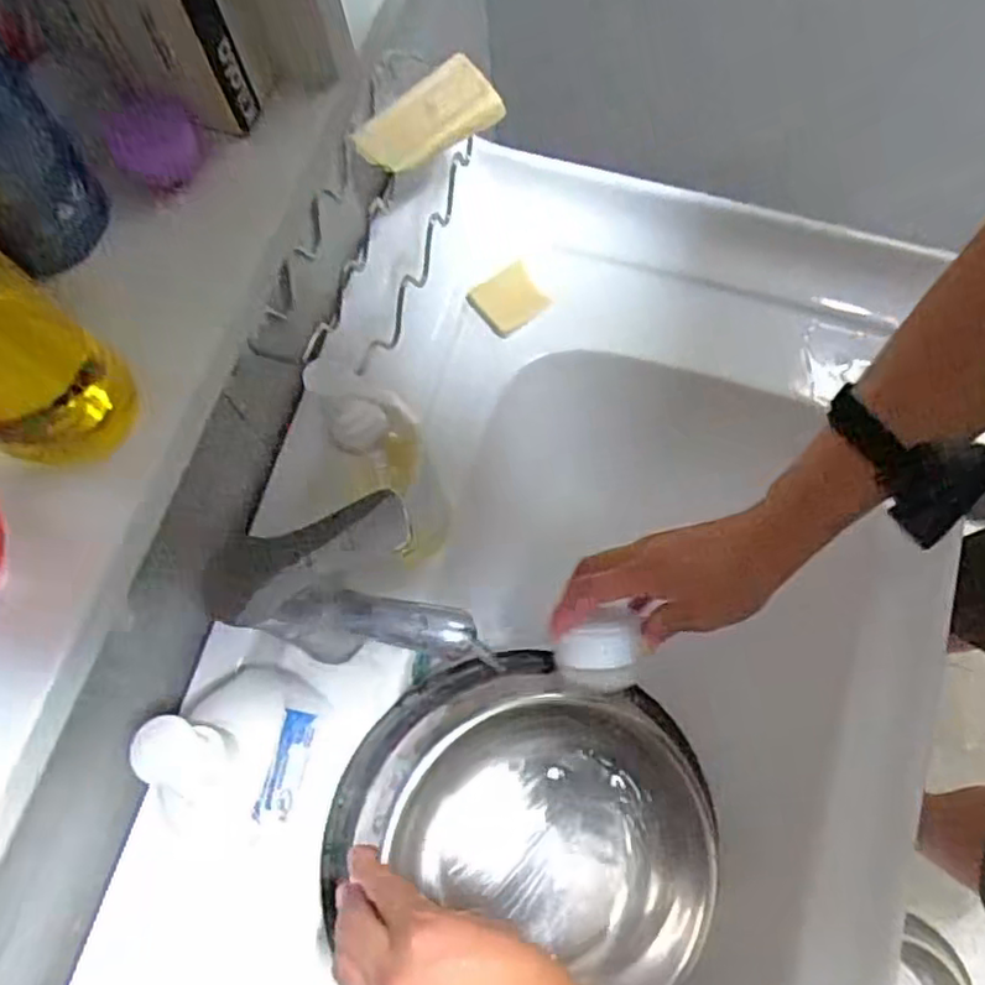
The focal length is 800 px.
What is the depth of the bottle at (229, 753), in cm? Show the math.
Edge pixels: (128, 750), (311, 749)
Physical size ≈ 10.4 cm
Apparent size = √((311 − 128)² + (750 − 749)²) = 183 px
Depth = focal length × physical size ÷ apparent size = 800 × 10.4 ÷ 183 = 45.5 cm
